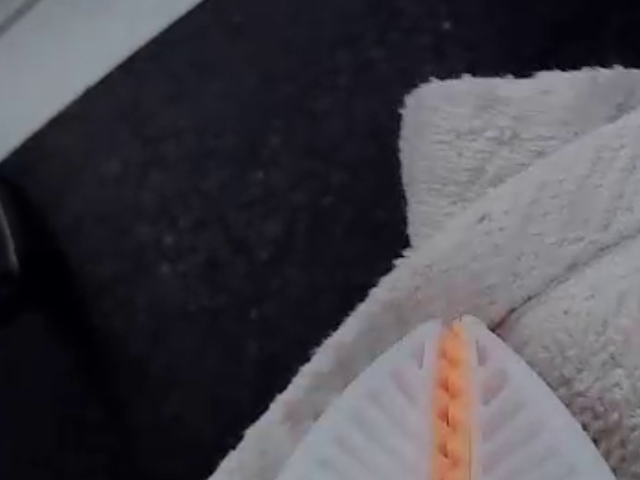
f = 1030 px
| closer: pixel (74,385) or pixel (61,146) | Pixel (74,385). |
| viewer distance to pixel (129,175) | 33.4 cm. |
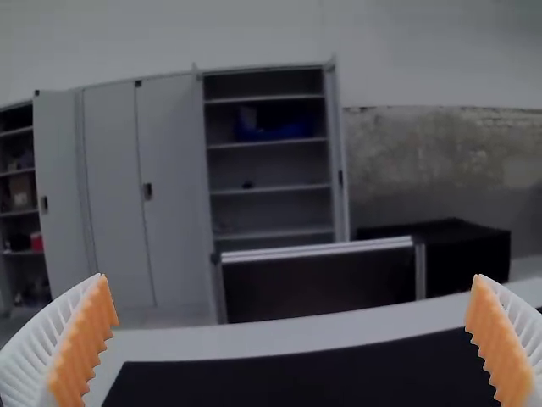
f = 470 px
| closer: pixel (339,115) or pixel (373,243) | Pixel (373,243). |
| viewer distance to pixel (517,58) | 411.4 cm. |
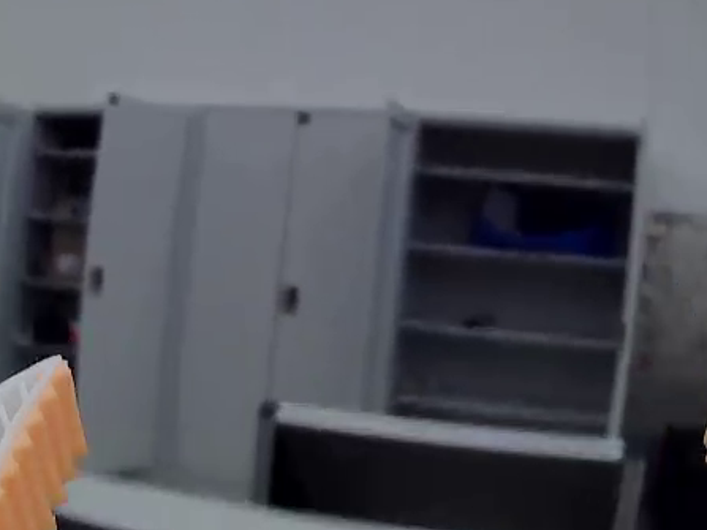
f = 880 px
| closer: pixel (285,230) or pixel (337,518) | Pixel (337,518). |
| viewer distance to pixel (201,402) | 388.0 cm. |
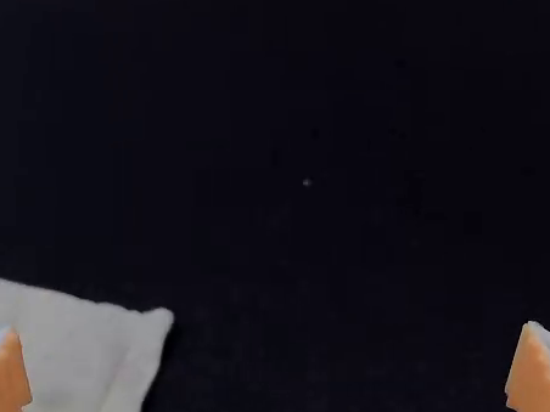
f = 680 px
| closer: pixel (161,111) or pixel (448,315) | Pixel (448,315). |
| viewer distance to pixel (261,344) | 31.1 cm. |
